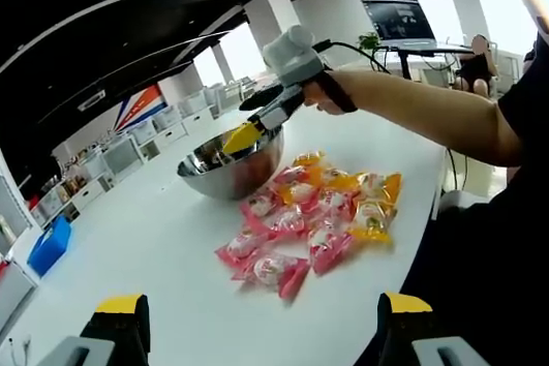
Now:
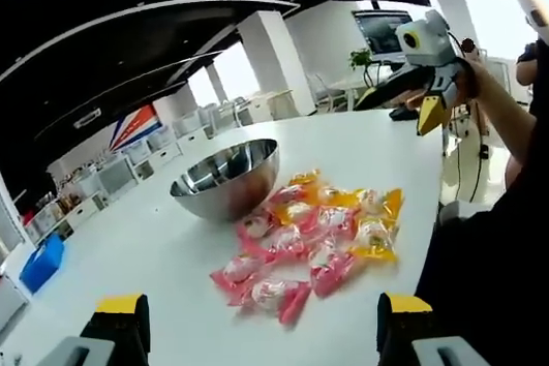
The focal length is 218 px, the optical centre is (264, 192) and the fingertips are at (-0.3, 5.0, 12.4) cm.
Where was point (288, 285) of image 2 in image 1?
[288, 262]
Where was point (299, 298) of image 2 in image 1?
[298, 274]
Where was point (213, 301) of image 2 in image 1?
[217, 276]
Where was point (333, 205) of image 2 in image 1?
[334, 187]
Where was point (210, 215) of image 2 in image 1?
[215, 194]
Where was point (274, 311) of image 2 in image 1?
[274, 286]
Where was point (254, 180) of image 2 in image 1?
[259, 161]
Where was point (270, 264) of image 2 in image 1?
[272, 241]
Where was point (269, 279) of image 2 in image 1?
[270, 255]
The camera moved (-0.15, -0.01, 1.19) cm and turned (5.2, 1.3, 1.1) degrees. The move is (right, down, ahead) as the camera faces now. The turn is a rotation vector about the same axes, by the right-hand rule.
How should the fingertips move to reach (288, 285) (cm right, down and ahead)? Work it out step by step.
Same point in image 1: (288, 262)
Lens distortion: small
Without the rotation = (288, 262) rotated by (-5.2, -1.3, -1.1) degrees = (285, 284)
Parallax in x = 285 - 288 = -3 px, too small to triangulate
Depth by eye ~ 20.0 cm
Right of the camera ~ 2.4 cm
Down from the camera ~ 9.2 cm
Offset = (right, down, depth) - fingertips = (2.4, 9.2, 20.0) - (-0.3, 5.0, 12.4) = (2.7, 4.2, 7.6) cm
If I closed now, would that point be between the fingertips? no
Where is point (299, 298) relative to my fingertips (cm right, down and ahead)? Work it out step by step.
Same point in image 1: (298, 274)
Lens distortion: small
Without the rotation = (298, 274) rotated by (-5.2, -1.3, -1.1) degrees = (296, 296)
Parallax in x = 296 - 299 = -3 px, too small to triangulate
Depth by eye ~ 18.6 cm
Right of the camera ~ 3.3 cm
Down from the camera ~ 9.9 cm
Offset = (right, down, depth) - fingertips = (3.3, 9.9, 18.6) - (-0.3, 5.0, 12.4) = (3.6, 4.9, 6.2) cm
If I closed now, would that point be between the fingertips? no
